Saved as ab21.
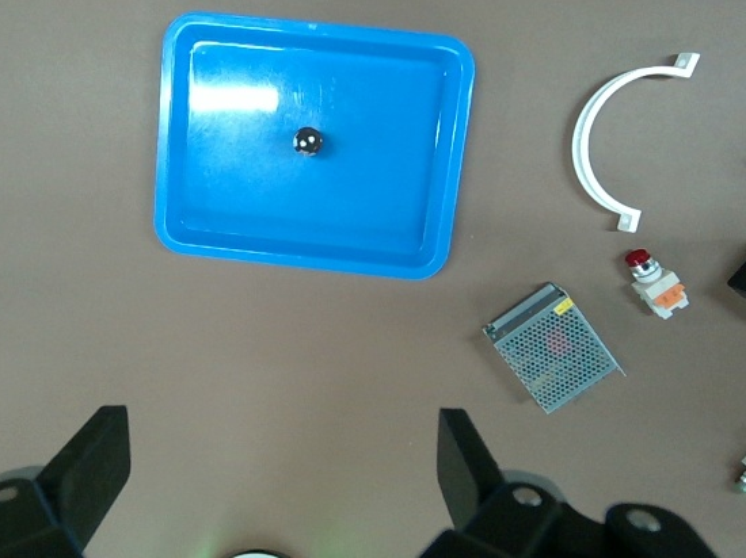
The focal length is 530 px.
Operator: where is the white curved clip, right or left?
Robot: right
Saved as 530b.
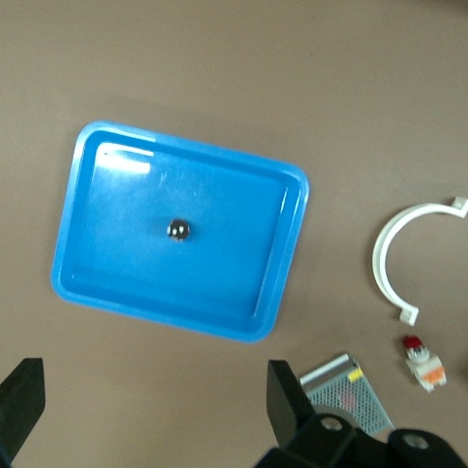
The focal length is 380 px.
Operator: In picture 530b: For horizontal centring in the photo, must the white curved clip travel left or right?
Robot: left
